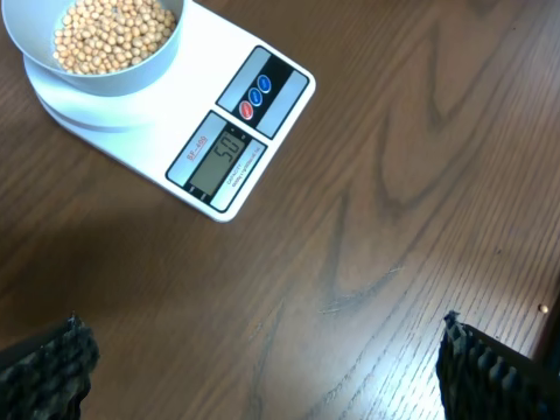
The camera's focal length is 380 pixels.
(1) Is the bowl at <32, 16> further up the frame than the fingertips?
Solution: Yes.
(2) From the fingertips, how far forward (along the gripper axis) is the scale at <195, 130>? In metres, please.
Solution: 0.228 metres more.
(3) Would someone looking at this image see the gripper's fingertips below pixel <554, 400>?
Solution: No.
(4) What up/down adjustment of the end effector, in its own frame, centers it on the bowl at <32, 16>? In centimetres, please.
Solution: It's 7.8 centimetres up.
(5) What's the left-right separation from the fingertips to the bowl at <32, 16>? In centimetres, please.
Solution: It comes to 16.6 centimetres to the left.
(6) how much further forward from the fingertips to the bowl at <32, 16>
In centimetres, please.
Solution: About 22.4 centimetres, forward only.
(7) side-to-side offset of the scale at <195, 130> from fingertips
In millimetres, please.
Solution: Approximately 59 millimetres to the left.
